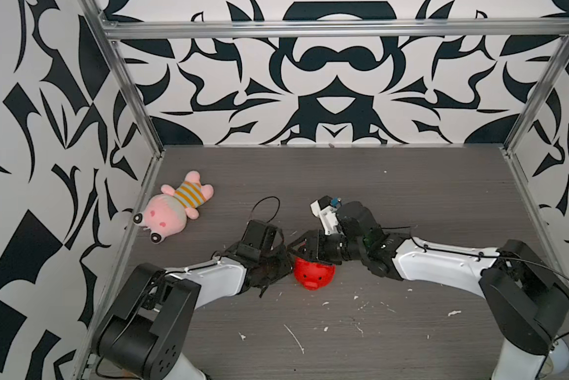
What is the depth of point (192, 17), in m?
0.938
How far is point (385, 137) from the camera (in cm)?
125.2
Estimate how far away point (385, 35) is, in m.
0.979
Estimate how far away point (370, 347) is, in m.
0.836
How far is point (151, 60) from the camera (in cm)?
102.8
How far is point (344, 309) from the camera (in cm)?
89.1
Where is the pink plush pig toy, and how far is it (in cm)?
(168, 212), 97.7 cm
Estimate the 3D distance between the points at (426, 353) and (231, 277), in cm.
49.2
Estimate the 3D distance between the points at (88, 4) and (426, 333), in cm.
110.0
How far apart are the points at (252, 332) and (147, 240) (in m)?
0.382
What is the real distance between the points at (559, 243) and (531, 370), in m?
0.600
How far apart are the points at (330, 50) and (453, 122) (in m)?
0.473
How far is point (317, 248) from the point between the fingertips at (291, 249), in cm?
11.0
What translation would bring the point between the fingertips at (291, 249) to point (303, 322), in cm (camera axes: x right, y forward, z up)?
2.7, 2.8, -17.4
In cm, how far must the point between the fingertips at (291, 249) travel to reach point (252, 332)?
21.1
